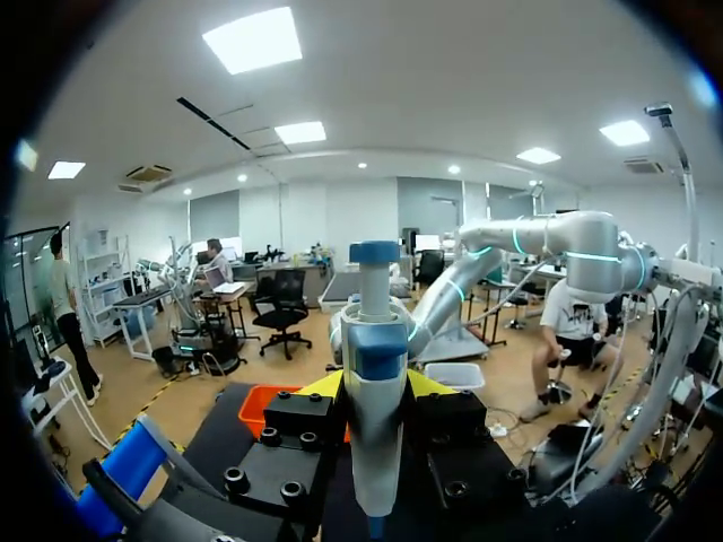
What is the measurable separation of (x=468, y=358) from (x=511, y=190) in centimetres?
518.6

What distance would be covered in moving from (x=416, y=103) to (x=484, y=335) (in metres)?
2.675

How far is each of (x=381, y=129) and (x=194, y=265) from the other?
307.7 cm

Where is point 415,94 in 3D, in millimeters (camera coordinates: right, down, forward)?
(412, -1863, 1804)

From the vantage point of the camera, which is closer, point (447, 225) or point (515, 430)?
point (515, 430)

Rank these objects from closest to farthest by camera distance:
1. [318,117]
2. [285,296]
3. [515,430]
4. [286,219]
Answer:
[515,430] < [318,117] < [285,296] < [286,219]

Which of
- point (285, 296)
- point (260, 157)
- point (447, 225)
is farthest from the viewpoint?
point (447, 225)

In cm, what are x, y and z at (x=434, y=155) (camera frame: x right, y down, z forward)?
(102.0, -213.5, 352.2)

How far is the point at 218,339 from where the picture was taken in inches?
92.76

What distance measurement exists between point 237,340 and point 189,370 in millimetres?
859

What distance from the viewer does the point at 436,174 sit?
4.807 metres

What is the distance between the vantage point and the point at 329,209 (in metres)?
5.035

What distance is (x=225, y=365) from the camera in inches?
57.48

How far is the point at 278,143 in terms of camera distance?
2.833 meters

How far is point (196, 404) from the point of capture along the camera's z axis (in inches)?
56.78

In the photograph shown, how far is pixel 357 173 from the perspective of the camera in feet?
15.519

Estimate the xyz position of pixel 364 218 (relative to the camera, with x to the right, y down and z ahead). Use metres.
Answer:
(-0.197, -1.421, 5.173)

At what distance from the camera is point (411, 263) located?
4772 millimetres

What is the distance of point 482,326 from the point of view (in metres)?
2.993

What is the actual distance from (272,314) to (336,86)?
2469mm

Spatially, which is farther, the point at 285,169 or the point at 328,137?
the point at 285,169

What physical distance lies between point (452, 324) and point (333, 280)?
1.374m

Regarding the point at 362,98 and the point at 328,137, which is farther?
the point at 328,137
